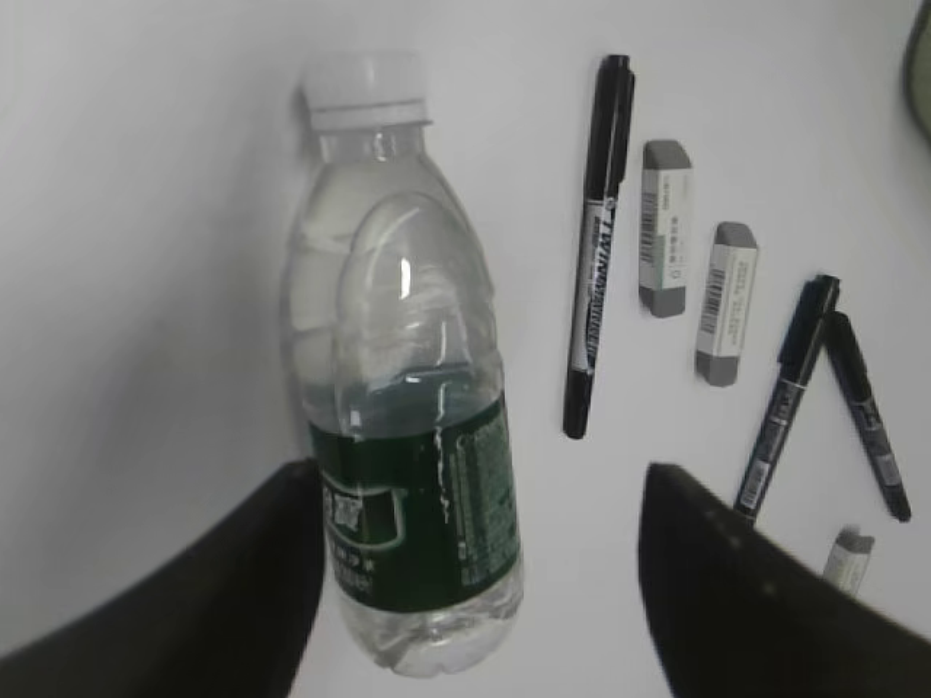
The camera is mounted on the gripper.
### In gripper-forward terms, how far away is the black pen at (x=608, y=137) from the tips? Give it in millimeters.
154 mm along the approach axis.

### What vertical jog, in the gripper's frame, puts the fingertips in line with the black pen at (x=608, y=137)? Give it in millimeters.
Move 44 mm up.

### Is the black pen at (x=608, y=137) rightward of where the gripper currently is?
yes

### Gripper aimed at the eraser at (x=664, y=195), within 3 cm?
no

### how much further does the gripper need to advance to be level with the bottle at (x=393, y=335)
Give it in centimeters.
7.3 cm ahead.

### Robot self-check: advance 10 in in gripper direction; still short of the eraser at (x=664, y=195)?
no

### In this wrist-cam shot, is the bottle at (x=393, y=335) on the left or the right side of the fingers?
From what I can see, left.

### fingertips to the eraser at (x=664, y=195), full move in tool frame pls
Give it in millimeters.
Shift 69 mm right, 23 mm up and 159 mm forward.

